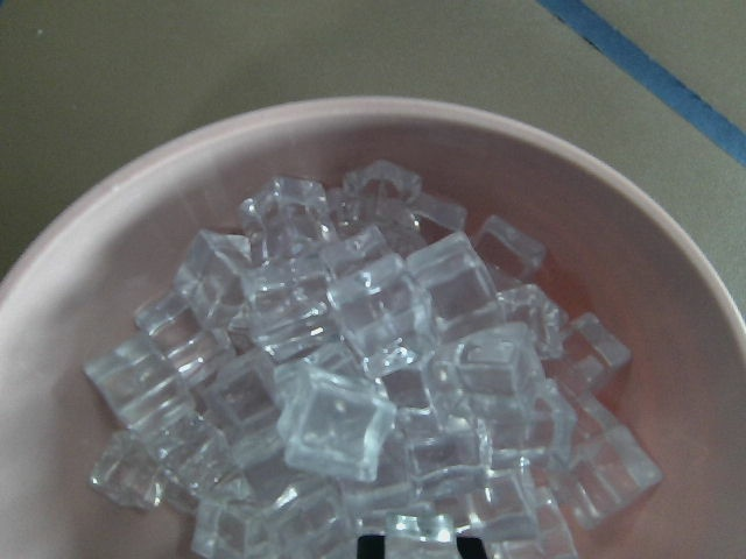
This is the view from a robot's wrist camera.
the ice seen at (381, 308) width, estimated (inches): 1.0
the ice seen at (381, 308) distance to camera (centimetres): 14.7
